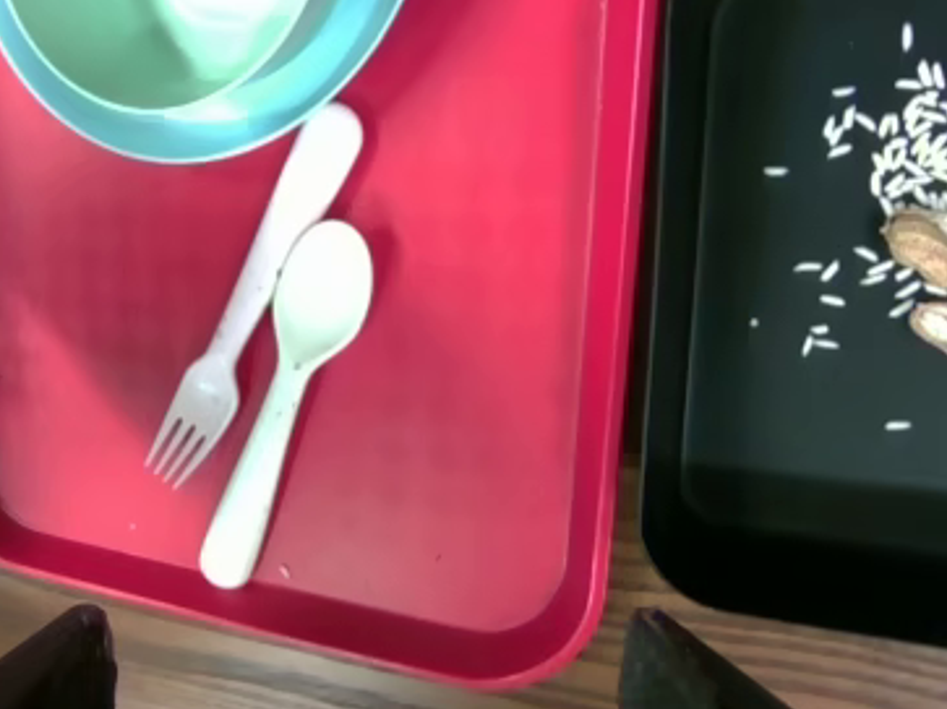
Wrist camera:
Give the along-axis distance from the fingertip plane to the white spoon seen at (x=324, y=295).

Close to 20.2 cm.

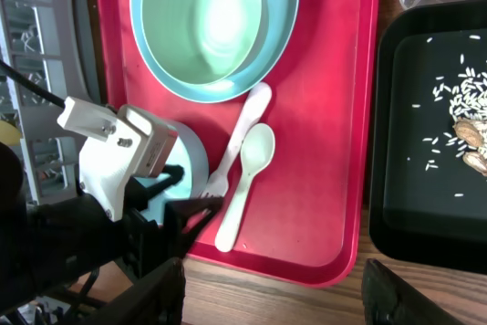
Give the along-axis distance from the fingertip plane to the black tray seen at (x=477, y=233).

Close to 12.7 cm.

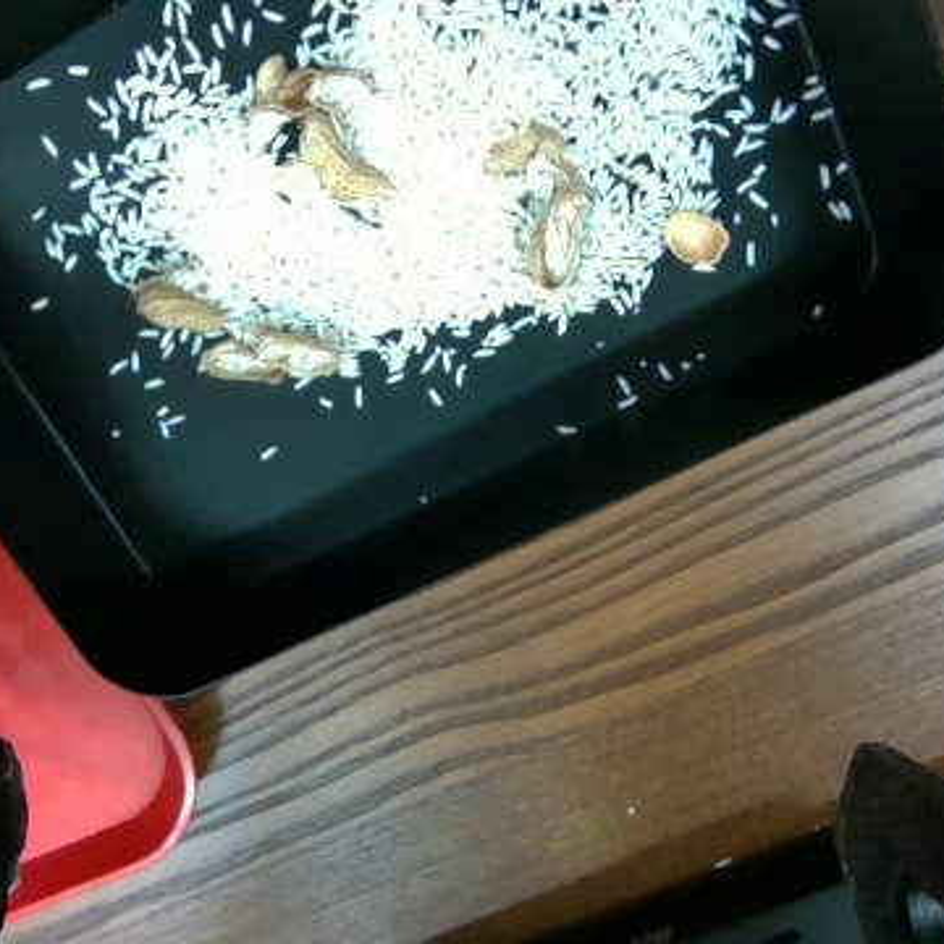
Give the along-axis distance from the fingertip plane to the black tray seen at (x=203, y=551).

Close to 17.1 cm.

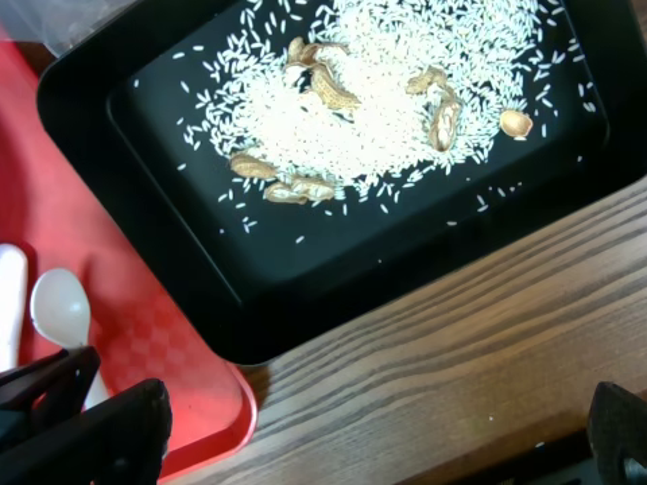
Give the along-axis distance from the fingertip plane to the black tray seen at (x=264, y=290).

Close to 17.1 cm.

